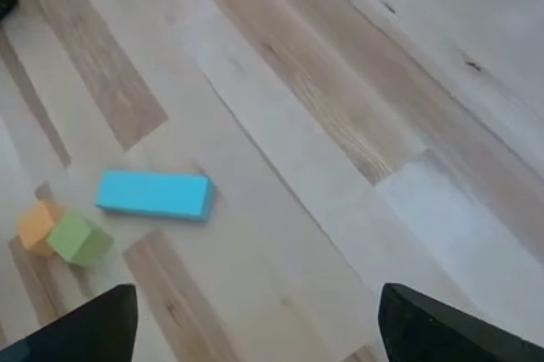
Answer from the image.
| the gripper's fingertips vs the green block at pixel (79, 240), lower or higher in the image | Lower |
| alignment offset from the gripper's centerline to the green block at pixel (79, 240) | Left: 11.4 centimetres, down: 6.6 centimetres |
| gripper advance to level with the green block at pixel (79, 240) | 20.5 centimetres |
